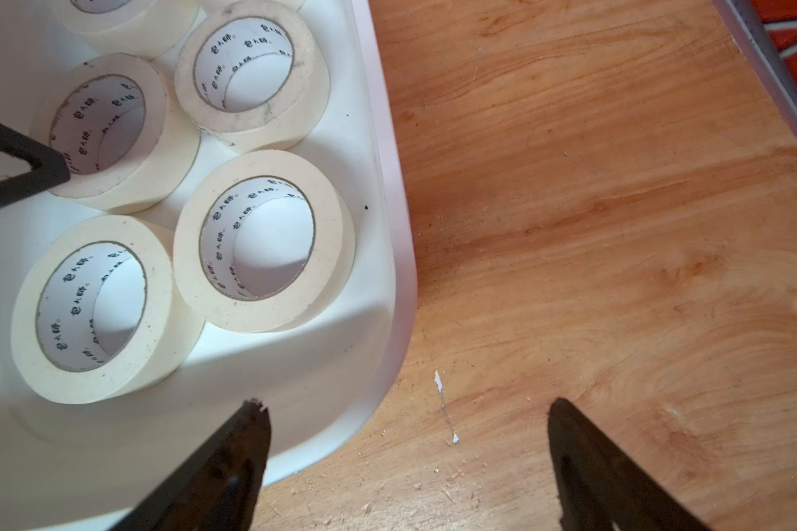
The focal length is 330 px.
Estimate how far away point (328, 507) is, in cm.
23.1
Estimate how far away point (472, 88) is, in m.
0.275
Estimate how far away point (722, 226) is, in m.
0.232
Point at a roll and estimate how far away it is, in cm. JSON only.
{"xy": [106, 328], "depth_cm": 20.6}
